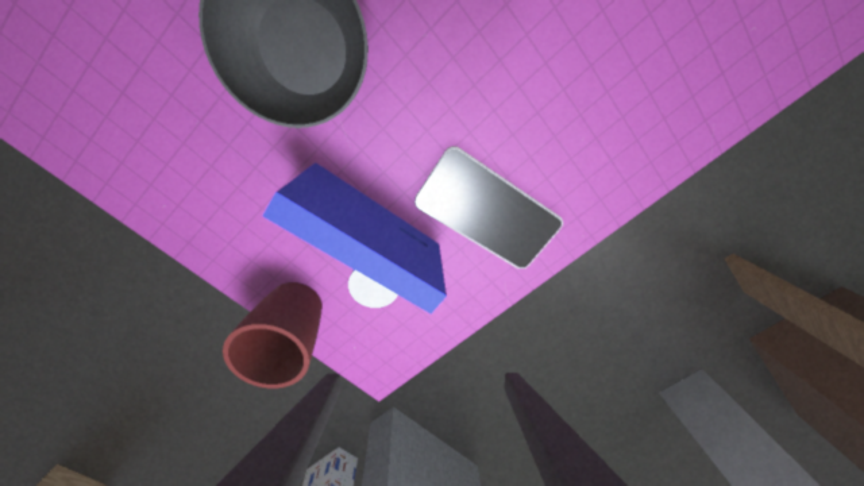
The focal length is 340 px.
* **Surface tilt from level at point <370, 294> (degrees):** 0
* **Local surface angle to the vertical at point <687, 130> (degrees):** 90
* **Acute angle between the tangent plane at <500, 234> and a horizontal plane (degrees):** 0
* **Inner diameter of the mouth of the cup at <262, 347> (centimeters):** 7.4
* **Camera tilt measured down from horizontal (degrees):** 65
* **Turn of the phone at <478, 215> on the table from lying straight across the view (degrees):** 33
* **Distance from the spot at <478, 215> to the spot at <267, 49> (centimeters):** 25.7
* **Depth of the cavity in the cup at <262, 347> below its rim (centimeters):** 8.8
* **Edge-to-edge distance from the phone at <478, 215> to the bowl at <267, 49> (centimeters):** 10.3
